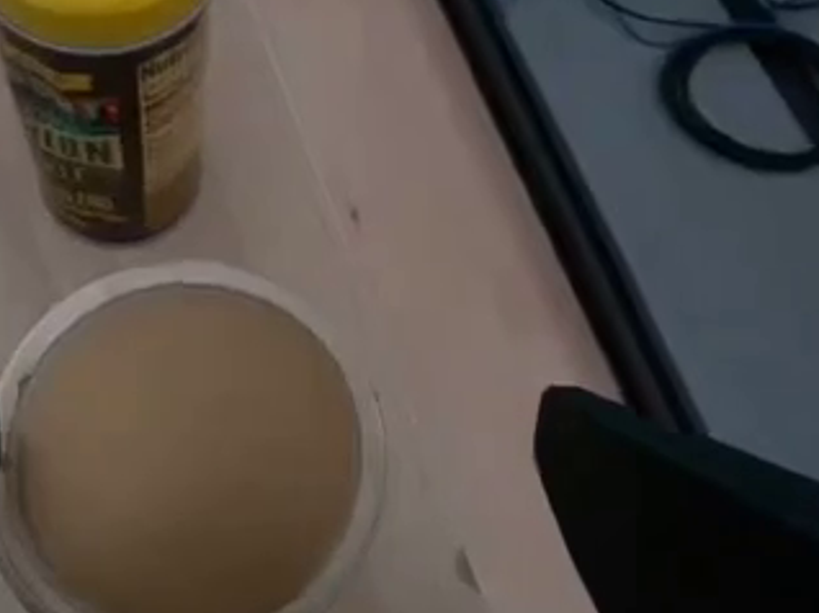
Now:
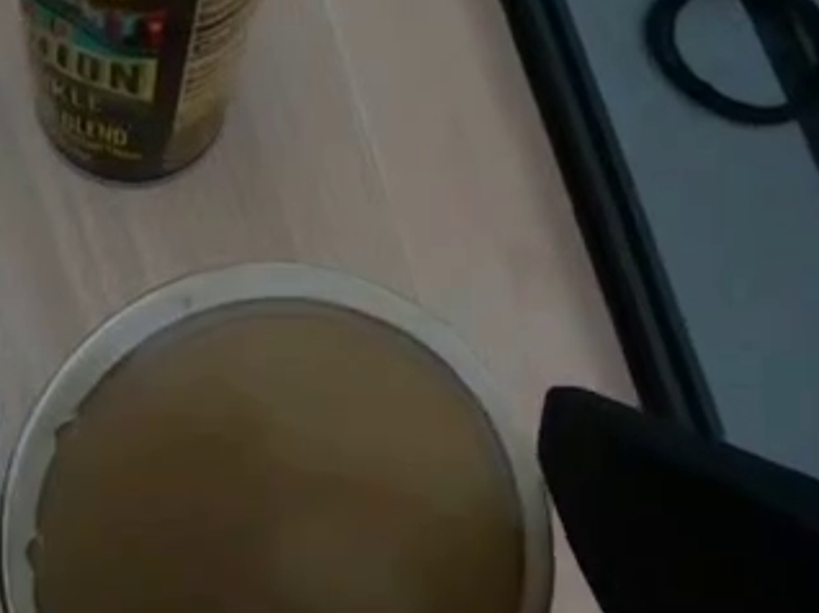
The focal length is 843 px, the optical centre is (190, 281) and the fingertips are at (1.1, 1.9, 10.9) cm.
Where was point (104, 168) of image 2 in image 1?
[99, 233]
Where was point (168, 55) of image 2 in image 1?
[127, 131]
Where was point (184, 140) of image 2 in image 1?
[159, 202]
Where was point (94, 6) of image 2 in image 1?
[64, 98]
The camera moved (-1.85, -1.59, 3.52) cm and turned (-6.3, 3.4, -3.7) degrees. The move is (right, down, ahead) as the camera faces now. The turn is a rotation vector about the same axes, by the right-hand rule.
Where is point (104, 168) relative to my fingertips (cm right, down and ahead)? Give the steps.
Same point in image 1: (99, 233)
Lens distortion: small
Corrected for the turn = (99, 233) rotated by (6.3, -3.4, 3.7) degrees = (53, 131)
Disparity in x = 53 - 104 = -51 px
Pixels from centre = 53 - 190 = -137 px
Depth = (focal length * move right - pixels from centre * move ahead) / disparity = (843 * (-1.85) - (-137) * 3.52) / (-51) = (-1559.55 - (-482.24)) / (-51) = -1077.31 / (-51) = 21.1 cm
Right of the camera = (x - centre x) * depth / focal length = (104 - 190) * 21.1 / 843 = -2.2 cm
Down from the camera = (y - centre y) * depth / focal length = (168 - 281) * 21.1 / 843 = -2.8 cm
From the fingertips = (right, down, depth) - fingertips = (-2.2, -2.8, 21.1) - (1.1, 1.9, 10.9) = (-3.3, -4.7, 10.2) cm
Would the fingertips close on that exact spot? no
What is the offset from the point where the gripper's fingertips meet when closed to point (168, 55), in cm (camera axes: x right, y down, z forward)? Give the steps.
Same point in image 1: (127, 131)
Lens distortion: small
Corrected for the turn = (127, 131) rotated by (6.3, -3.4, 3.7) degrees = (87, 26)
Disparity in x = 87 - 168 = -81 px
Pixels from centre = 87 - 190 = -103 px
Depth = (focal length * move right - pixels from centre * move ahead) / disparity = (843 * (-1.85) - (-103) * 3.52) / (-81) = (-1559.55 - (-362.56)) / (-81) = -1196.99 / (-81) = 14.8 cm
Right of the camera = (x - centre x) * depth / focal length = (168 - 190) * 14.8 / 843 = -0.4 cm
Down from the camera = (y - centre y) * depth / focal length = (55 - 281) * 14.8 / 843 = -4.0 cm
From the fingertips = (right, down, depth) - fingertips = (-0.4, -4.0, 14.8) - (1.1, 1.9, 10.9) = (-1.5, -5.9, 3.9) cm
Would the fingertips close on that exact spot? no
